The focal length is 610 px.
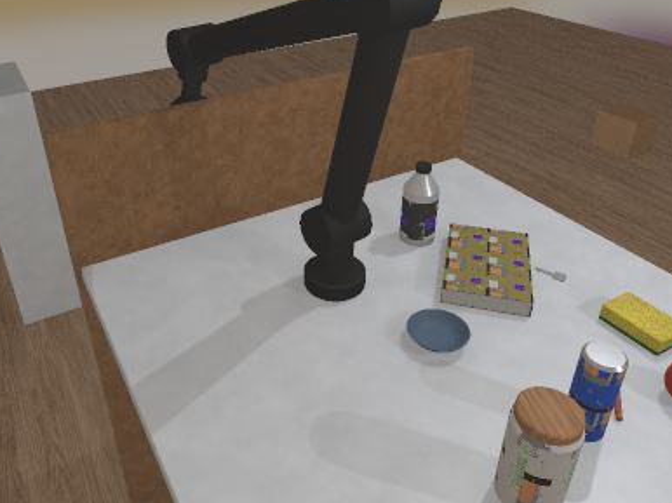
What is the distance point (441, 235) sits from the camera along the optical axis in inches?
49.50

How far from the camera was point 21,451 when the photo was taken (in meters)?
1.800

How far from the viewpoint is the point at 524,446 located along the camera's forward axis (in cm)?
70.3

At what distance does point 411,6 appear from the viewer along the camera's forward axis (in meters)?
0.731

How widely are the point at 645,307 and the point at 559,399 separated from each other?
0.413 m

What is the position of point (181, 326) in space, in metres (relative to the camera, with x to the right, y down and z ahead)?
(-0.259, 0.123, 1.010)

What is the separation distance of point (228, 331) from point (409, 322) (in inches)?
11.61

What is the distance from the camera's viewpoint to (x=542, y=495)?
0.729 metres

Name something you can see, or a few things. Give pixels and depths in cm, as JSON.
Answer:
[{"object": "sponge", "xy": [643, 322], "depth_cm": 101.2}, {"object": "can", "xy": [598, 385], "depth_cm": 79.8}, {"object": "jar", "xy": [538, 453], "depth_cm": 69.5}]

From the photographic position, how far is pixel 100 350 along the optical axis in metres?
1.255

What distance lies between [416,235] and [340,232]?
0.841ft

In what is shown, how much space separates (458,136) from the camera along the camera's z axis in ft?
4.992

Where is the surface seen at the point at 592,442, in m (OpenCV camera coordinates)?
(0.333, 0.247, 0.859)

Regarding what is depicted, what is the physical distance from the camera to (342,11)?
0.793m

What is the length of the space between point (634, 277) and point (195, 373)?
79.6 centimetres
